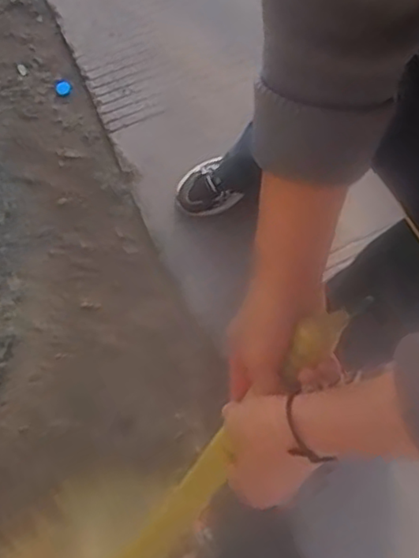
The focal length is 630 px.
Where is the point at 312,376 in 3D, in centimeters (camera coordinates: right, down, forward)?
(7.6, 6.8, 52.2)

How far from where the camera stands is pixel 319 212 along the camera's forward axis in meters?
0.491

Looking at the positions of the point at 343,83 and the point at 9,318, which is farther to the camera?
the point at 9,318

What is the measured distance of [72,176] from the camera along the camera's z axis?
1302 mm

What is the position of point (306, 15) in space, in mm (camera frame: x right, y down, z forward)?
(61, -162, 372)

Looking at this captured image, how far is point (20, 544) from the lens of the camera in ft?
3.630

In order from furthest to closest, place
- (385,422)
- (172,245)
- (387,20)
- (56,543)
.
(172,245)
(56,543)
(385,422)
(387,20)

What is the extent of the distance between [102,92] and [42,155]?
20.8 centimetres

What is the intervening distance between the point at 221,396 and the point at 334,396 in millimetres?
724

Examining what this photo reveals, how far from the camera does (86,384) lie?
1.202m

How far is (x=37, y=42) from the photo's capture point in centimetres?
139.7

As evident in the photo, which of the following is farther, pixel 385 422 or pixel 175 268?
pixel 175 268

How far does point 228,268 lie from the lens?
127.0 centimetres

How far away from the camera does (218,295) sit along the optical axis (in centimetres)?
126.4

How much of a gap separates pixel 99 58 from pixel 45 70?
13.0cm

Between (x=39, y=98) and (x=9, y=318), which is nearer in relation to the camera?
(x=9, y=318)

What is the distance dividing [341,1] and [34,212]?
1002 millimetres

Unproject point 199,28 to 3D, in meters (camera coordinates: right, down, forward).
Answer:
(-0.019, -0.593, 1.418)

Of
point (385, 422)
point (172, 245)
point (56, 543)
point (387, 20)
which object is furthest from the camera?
point (172, 245)

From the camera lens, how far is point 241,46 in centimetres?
137.8

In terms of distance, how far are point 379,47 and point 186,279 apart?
2.944 ft

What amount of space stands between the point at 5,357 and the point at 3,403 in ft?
0.254

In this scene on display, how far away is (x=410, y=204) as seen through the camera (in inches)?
29.72
